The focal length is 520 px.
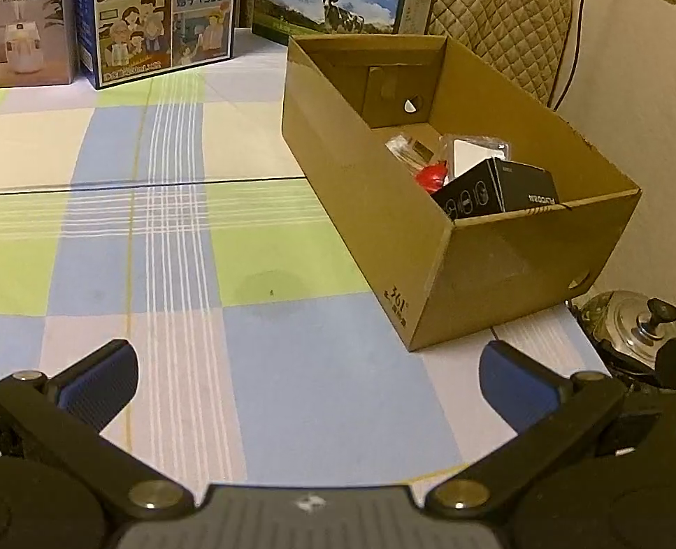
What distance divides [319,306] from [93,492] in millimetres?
373

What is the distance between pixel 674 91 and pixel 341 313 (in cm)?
75.2

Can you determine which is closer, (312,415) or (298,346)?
(312,415)

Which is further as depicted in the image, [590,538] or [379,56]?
[379,56]

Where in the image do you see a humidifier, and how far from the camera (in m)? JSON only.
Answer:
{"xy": [27, 21], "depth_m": 0.541}

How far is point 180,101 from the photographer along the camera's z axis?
0.633 metres

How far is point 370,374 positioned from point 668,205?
2.410ft

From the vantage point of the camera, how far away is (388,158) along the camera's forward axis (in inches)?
14.68

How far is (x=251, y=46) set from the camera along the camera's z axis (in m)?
0.784

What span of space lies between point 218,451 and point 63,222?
27.7 cm

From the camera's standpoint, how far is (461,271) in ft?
1.164

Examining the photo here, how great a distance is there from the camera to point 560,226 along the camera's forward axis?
0.367 metres

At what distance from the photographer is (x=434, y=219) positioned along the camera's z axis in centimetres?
33.4

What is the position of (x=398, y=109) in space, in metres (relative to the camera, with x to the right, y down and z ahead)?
(0.078, -0.209, 0.640)

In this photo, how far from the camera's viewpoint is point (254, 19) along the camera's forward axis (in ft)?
2.655

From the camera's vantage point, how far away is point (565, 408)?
84 mm

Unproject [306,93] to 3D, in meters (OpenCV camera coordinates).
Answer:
(-0.031, -0.180, 0.501)

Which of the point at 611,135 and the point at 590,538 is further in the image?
the point at 611,135
